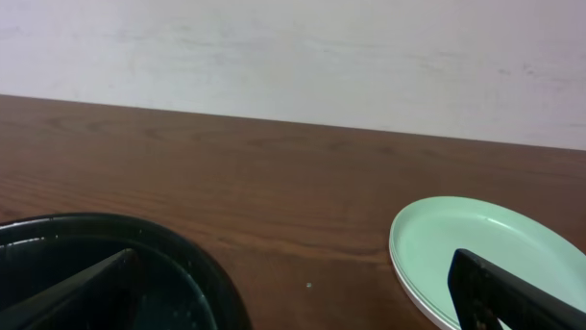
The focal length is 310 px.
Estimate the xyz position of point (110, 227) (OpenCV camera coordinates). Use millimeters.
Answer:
(-190, 65, 323)

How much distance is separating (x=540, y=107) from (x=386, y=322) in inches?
20.03

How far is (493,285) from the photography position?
0.07 m

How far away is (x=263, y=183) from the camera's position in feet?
1.43

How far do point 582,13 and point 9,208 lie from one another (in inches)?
32.85

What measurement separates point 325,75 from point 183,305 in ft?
1.44

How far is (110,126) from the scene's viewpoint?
0.56m

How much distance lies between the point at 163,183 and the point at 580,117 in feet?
2.29

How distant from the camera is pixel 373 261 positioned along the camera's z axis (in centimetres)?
32.4

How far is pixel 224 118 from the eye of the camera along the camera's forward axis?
0.61 m

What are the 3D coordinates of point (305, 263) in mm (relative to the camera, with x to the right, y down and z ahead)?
(13, 99, 317)

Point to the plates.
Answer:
[486,250]

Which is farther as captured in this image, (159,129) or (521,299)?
(159,129)

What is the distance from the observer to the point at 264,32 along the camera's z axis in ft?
1.78

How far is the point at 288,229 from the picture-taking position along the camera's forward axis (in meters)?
0.36

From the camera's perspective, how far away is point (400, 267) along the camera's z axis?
289 millimetres

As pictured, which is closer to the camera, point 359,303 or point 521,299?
point 521,299

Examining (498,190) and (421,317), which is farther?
(498,190)
